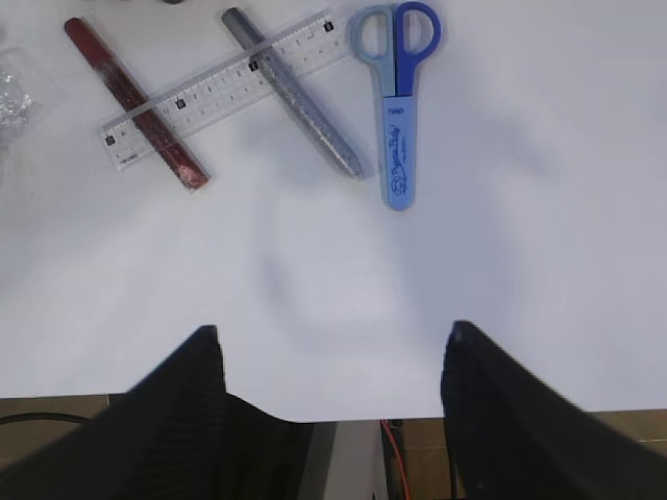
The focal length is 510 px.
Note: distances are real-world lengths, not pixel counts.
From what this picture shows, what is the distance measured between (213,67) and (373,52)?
0.098 metres

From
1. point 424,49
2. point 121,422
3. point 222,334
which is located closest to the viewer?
point 121,422

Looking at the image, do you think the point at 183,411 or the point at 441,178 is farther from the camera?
the point at 441,178

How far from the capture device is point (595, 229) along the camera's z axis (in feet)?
1.020

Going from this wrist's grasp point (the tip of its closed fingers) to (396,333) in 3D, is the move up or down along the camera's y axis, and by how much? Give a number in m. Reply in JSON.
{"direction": "down", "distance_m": 0.040}

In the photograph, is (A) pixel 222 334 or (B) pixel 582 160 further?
(A) pixel 222 334

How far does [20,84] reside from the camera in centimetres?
33.6

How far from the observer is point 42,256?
34.2 centimetres

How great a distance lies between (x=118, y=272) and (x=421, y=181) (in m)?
0.206

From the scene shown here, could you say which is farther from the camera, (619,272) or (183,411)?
(619,272)

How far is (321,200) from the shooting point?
324mm

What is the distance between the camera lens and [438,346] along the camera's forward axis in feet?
1.062

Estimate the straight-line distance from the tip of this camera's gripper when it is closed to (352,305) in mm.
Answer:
207

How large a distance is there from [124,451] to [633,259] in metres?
0.318

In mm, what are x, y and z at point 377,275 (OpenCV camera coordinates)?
(27, 29, 324)

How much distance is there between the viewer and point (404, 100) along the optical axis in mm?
308

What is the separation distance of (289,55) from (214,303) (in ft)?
0.535

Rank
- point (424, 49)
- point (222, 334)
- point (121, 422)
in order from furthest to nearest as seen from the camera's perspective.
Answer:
point (222, 334) > point (424, 49) > point (121, 422)

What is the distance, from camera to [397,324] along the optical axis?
325 millimetres

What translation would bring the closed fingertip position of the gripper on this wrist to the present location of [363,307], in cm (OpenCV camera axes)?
(1.9, 2.4, 20.5)

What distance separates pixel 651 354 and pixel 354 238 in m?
0.194

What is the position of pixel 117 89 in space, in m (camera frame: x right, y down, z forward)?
(-0.135, -0.087, 0.318)

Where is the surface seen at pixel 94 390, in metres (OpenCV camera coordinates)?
(-0.161, 0.107, 0.345)

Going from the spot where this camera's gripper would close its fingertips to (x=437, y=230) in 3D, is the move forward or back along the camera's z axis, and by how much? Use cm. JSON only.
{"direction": "forward", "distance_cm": 19.8}

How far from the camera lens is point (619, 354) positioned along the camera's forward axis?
1.033ft

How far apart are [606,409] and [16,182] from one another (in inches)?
15.92

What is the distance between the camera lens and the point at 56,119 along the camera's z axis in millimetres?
335
